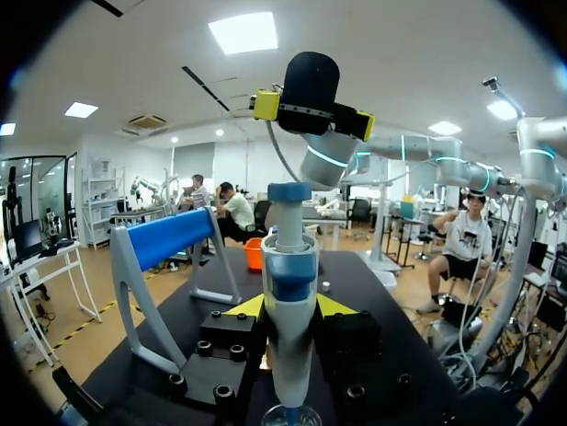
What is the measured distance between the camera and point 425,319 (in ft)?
4.01

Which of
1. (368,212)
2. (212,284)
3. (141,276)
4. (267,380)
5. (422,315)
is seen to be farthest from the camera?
(368,212)

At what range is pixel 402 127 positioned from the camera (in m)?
3.60

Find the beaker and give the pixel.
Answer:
(291, 421)

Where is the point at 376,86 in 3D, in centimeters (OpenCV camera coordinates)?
(132.9, -187.7, 217.0)

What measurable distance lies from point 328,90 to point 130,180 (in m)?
5.70

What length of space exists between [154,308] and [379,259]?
283.7 centimetres

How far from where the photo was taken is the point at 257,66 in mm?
1934

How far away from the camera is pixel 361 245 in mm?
3642

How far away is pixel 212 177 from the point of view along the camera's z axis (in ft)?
18.73

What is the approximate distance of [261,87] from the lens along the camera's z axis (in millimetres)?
2546

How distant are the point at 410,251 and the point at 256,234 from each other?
9.590 feet

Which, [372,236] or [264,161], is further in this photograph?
[264,161]

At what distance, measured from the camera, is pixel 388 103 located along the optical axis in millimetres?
2646

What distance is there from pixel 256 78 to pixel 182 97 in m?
1.29

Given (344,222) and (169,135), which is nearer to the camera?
(344,222)

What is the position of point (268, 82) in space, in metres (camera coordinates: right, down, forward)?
(-0.224, -1.907, 2.379)

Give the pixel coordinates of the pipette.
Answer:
(289,295)

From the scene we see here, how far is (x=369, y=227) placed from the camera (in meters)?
5.19
